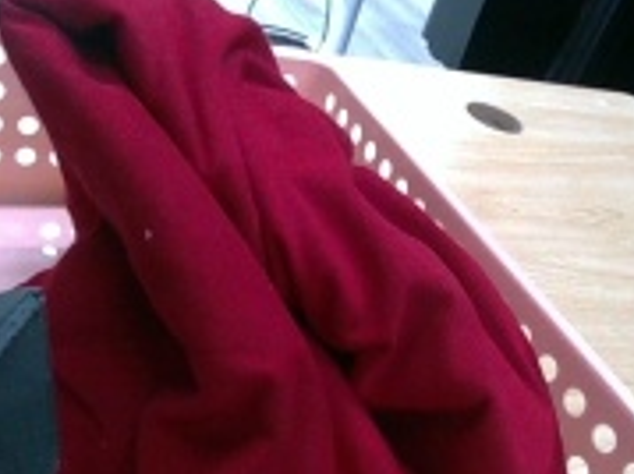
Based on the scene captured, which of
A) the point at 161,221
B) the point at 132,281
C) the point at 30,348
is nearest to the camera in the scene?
the point at 30,348

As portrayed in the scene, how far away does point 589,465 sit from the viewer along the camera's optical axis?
0.239 meters

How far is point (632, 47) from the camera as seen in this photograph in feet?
5.640

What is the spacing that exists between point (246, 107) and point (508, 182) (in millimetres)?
365

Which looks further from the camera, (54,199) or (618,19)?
(618,19)

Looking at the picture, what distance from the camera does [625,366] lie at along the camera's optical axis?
0.401 m

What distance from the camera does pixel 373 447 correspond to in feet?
0.636

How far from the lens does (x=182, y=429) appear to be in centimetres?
16.0

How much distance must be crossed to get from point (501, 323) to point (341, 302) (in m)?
0.086

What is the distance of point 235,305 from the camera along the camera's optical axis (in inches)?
6.02

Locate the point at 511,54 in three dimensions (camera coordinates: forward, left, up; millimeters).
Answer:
(1827, -455, 424)

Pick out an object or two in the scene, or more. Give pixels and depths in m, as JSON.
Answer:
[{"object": "cloth", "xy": [270, 387], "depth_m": 0.152}]

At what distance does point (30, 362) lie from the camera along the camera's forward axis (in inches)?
3.44

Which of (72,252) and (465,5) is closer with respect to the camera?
(72,252)

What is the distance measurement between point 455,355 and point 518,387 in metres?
0.043

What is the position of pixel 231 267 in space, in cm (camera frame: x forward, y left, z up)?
(15.6, 1.7, -0.6)

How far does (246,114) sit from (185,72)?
27 mm

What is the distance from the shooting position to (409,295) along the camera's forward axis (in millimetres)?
195
